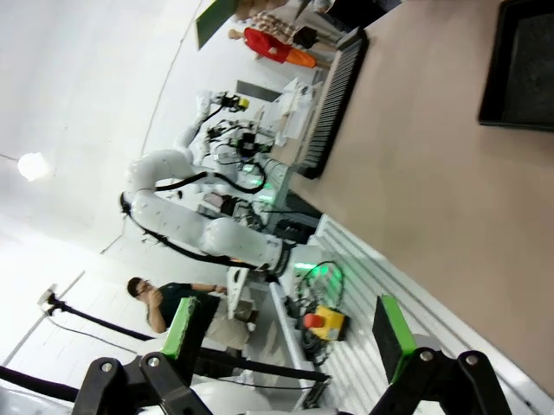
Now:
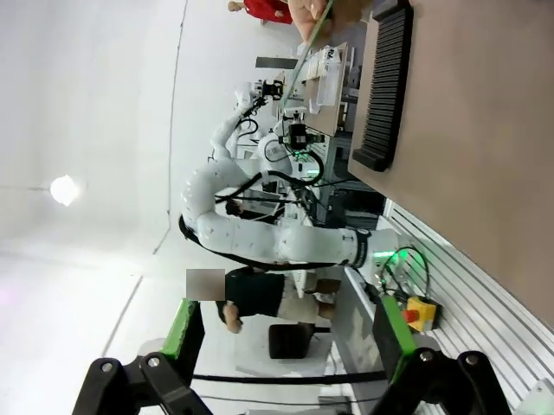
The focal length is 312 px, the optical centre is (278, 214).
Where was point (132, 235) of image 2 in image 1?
[84, 231]
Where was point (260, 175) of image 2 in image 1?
[205, 173]
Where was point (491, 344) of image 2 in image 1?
hidden
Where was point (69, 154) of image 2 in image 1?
[45, 135]
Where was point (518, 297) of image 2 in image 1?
[408, 275]
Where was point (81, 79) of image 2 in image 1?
[77, 66]
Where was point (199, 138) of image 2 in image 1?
hidden
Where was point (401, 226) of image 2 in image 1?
[327, 243]
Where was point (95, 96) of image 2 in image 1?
[84, 86]
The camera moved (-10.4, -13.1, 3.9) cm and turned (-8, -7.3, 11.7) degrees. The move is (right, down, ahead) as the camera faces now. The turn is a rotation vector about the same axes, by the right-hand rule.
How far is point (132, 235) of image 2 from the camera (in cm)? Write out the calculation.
In image 1: (84, 231)
Lens distortion: too large to triangulate
Depth by eye ≈ 494.0 cm
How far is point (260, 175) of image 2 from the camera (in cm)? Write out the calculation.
In image 1: (205, 173)
Lens distortion: small
Corrected for the turn = (205, 173) rotated by (8, 7.3, -11.7) degrees = (233, 141)
Parallax in y = 141 - 175 = -34 px
Pixels from centre = 141 - 214 = -73 px
Depth = (focal length × move down - pixels from centre × move ahead) / parallax = (312 × (-13.1) - (-73) × 3.9) / (-34) = (-4087.2 - (-284.7)) / (-34) = -3802.5 / (-34) = 111.8 cm
